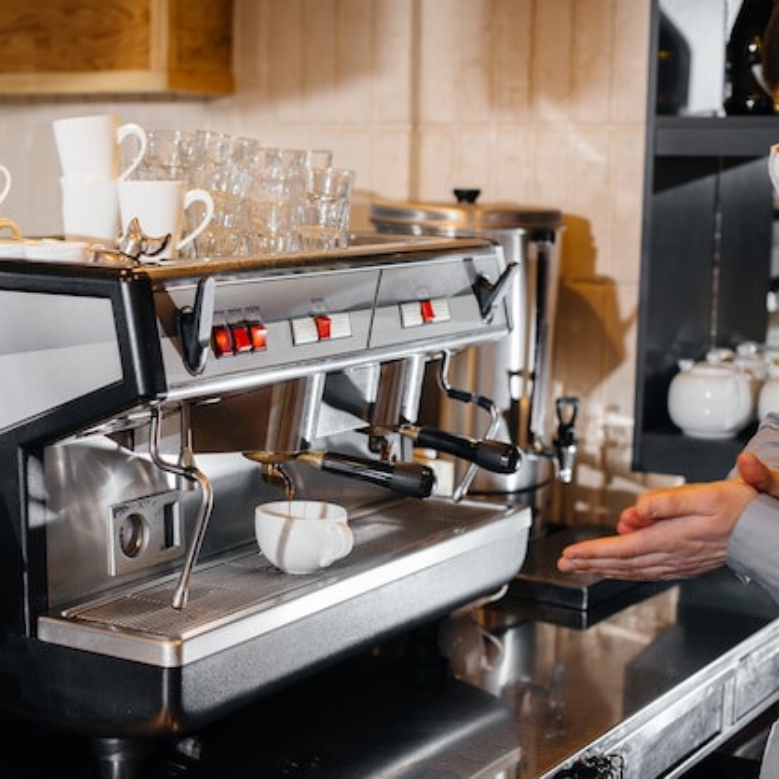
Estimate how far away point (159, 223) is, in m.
1.671
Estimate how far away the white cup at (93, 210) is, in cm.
175.3
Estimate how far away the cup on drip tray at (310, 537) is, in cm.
163.0
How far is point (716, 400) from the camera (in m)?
2.385
